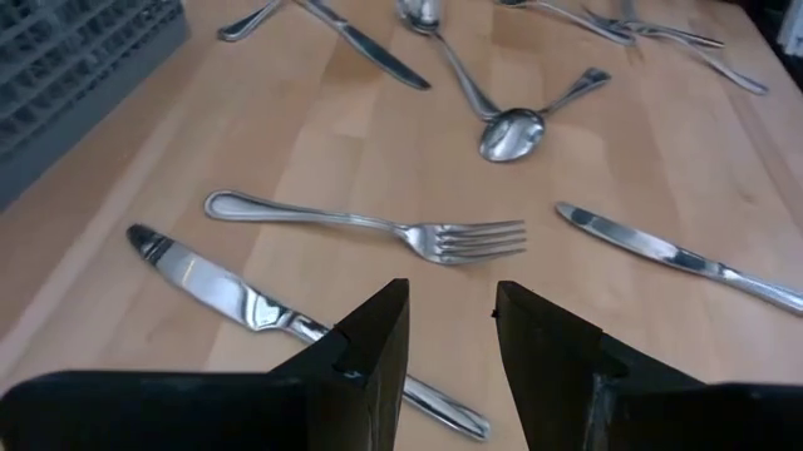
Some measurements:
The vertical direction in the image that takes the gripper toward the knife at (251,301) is down.
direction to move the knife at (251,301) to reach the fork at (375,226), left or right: right
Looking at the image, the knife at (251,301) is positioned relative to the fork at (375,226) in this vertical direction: down.
